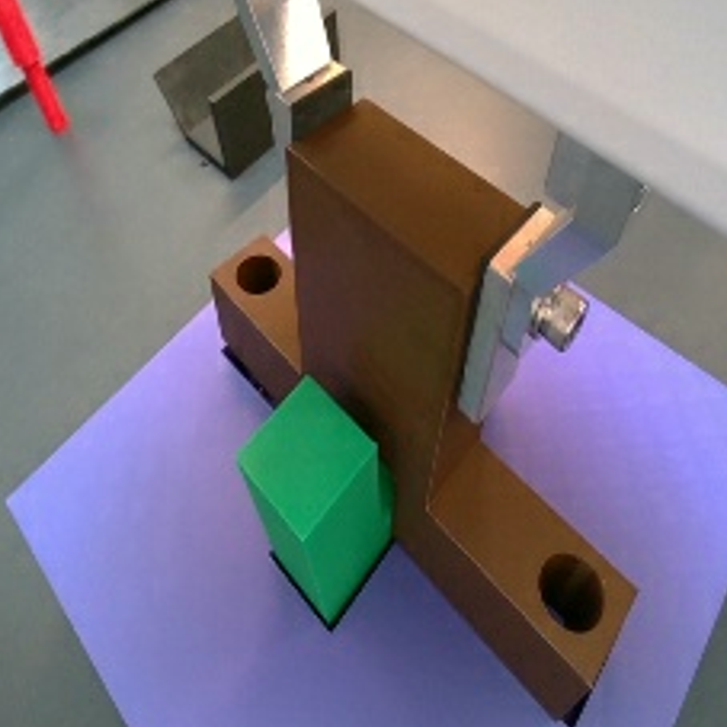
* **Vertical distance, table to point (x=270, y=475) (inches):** 4
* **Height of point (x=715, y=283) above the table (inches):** 0
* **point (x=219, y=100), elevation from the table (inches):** 2
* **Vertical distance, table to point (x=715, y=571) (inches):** 2
